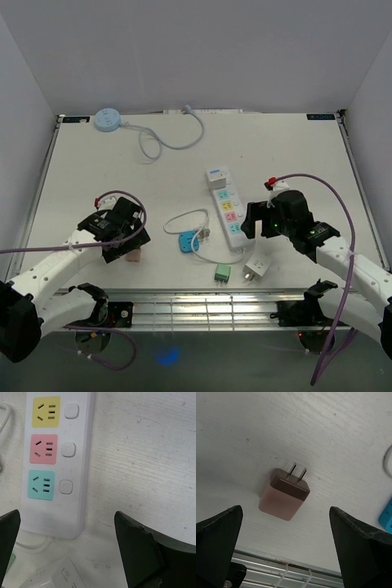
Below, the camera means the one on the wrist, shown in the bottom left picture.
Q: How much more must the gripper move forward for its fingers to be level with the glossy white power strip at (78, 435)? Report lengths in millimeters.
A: 85 millimeters
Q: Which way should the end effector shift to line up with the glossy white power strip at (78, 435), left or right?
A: right
